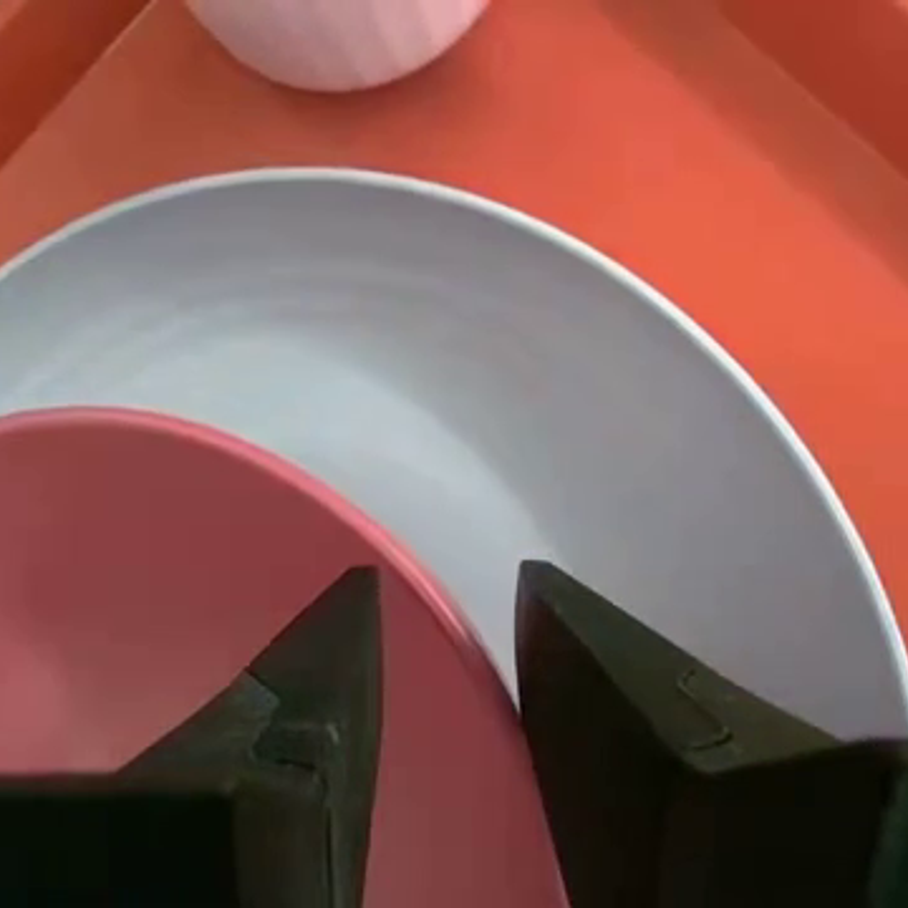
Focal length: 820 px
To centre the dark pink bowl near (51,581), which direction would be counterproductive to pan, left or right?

Right.

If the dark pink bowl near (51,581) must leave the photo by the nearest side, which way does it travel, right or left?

Left.

